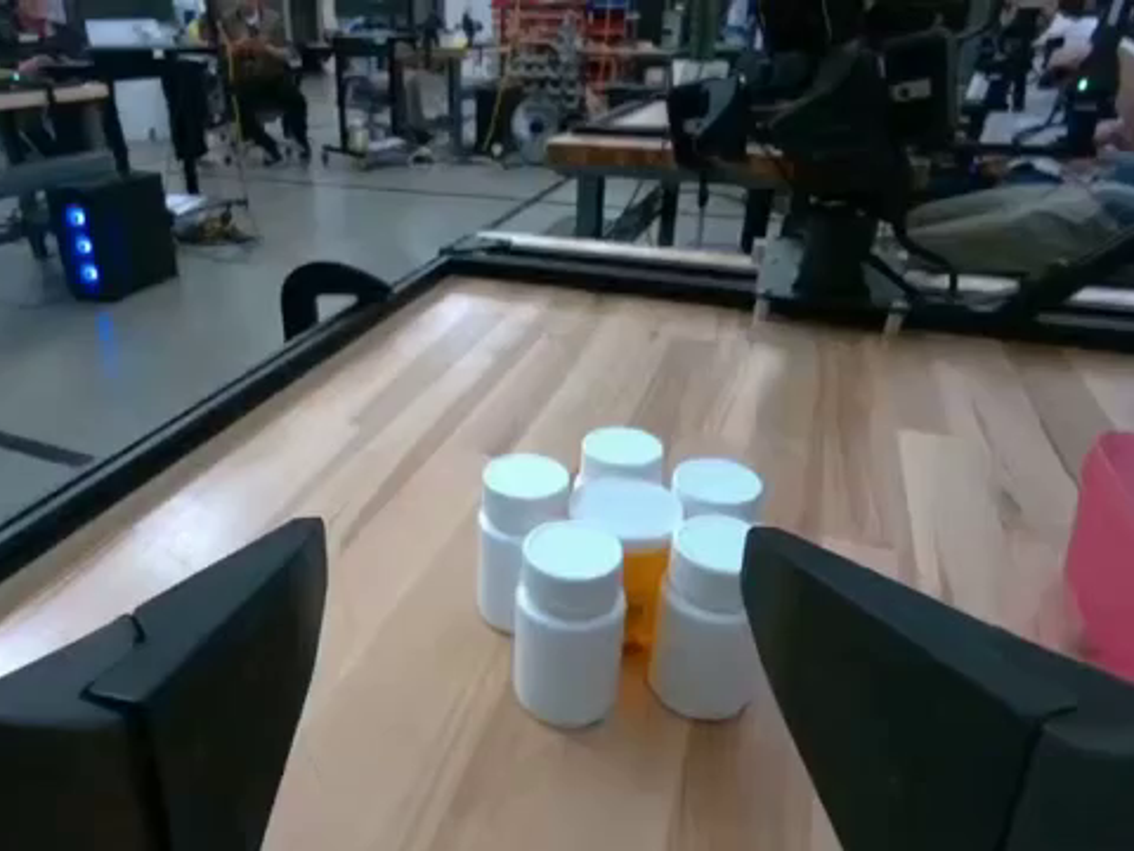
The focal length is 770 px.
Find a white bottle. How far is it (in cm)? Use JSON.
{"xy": [570, 599], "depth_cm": 26.2}
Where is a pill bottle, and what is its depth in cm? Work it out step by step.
Position in the image: (523, 476)
Edge pixels: (510, 630), (529, 454)
Size in pixels = sqrt((529 - 510)^2 + (630 - 454)^2) = 177 px
Actual size: about 7.7 cm
Distance from the camera = focal length * actual size / size in pixels = 770 * 7.7 / 177 = 33.5 cm
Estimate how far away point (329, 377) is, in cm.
58.2
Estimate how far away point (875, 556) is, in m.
0.378
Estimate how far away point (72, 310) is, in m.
3.208
